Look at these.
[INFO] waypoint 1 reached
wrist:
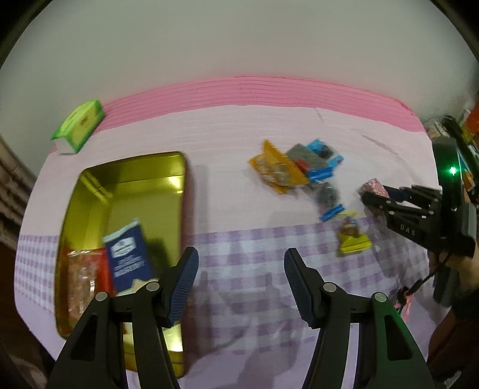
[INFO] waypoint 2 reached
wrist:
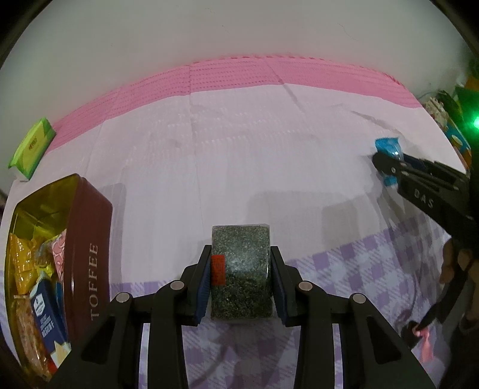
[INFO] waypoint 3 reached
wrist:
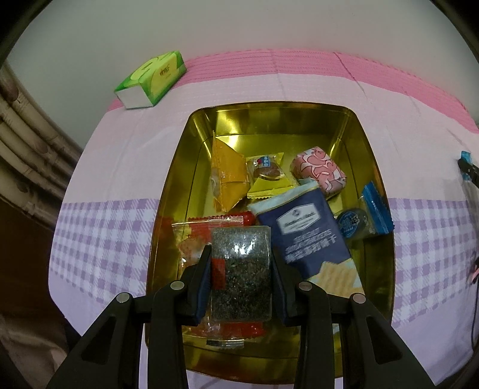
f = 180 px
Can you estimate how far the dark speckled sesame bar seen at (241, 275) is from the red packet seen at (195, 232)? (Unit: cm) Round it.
6 cm
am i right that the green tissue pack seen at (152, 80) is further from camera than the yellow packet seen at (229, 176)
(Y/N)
Y
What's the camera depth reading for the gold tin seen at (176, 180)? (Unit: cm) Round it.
16 cm
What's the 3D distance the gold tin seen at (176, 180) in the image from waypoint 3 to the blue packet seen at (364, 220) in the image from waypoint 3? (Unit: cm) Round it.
16 cm
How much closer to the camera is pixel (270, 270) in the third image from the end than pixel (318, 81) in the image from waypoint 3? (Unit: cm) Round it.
6 cm
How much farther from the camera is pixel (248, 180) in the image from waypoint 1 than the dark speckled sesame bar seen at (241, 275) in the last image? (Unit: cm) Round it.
15 cm
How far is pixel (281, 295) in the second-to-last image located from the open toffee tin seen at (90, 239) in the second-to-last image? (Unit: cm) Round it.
14 cm
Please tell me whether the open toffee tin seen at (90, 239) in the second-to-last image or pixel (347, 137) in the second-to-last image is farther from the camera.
pixel (347, 137) in the second-to-last image
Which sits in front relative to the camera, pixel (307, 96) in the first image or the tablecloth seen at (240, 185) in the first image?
the tablecloth seen at (240, 185) in the first image
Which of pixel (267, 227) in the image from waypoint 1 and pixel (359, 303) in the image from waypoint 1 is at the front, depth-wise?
pixel (359, 303) in the image from waypoint 1
